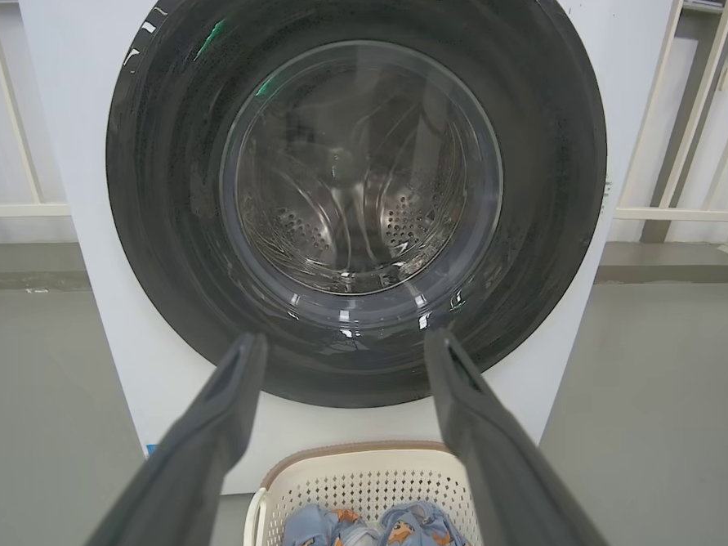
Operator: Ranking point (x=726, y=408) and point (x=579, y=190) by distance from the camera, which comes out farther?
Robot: Point (x=726, y=408)
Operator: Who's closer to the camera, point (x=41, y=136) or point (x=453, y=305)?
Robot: Point (x=453, y=305)
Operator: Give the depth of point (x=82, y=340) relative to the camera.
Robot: 93.4 centimetres
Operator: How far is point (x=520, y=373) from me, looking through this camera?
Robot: 54.2 centimetres
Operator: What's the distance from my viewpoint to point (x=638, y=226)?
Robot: 146.9 centimetres
